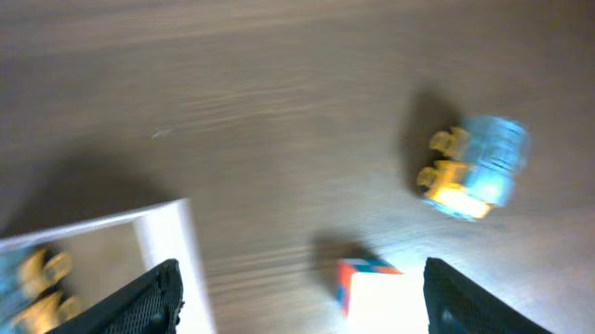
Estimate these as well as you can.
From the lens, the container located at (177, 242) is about 31.0 cm away.
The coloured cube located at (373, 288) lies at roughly 28.5 cm from the camera.
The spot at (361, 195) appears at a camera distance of 33.6 cm.
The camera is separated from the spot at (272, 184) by 32.5 cm.
